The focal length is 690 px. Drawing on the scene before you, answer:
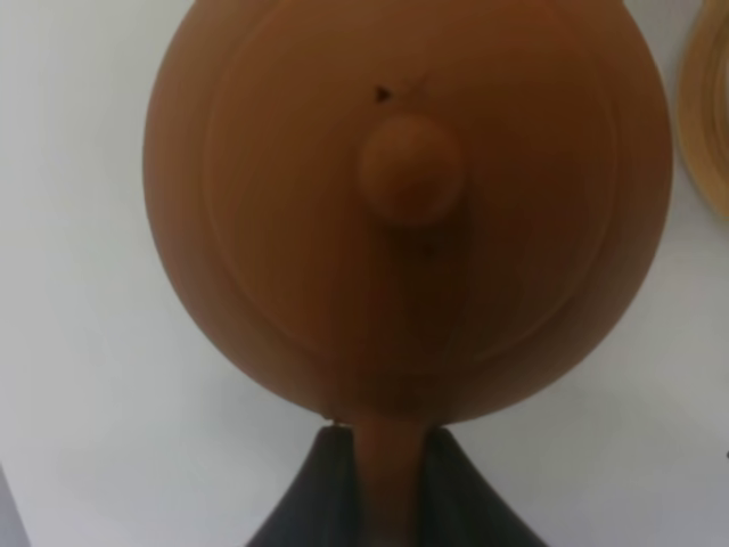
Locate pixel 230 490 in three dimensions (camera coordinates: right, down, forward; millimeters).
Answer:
(-39, 65, 206)

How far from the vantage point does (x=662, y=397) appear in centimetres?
17.1

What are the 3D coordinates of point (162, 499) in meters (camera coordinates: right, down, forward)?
(-0.062, 0.070, 0.215)

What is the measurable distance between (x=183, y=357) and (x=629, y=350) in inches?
4.74

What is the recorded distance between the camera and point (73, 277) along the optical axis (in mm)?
211

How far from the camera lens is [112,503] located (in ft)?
0.729

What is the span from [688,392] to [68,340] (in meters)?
0.176

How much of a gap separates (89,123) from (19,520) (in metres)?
0.138

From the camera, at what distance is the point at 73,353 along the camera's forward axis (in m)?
0.216

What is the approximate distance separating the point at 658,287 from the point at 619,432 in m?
0.040

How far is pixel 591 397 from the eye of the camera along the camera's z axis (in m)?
0.178

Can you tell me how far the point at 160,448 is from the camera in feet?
0.692

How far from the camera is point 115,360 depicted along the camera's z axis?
0.210 metres

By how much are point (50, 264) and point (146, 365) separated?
0.144 ft

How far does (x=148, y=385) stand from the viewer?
0.207m

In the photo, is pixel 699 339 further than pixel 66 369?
No

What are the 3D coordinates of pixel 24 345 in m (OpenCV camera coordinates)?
(-0.108, 0.024, 0.223)

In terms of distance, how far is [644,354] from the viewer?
169mm

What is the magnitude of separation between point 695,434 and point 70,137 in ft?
0.611

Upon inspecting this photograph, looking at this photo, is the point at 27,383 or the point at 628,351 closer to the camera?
the point at 628,351
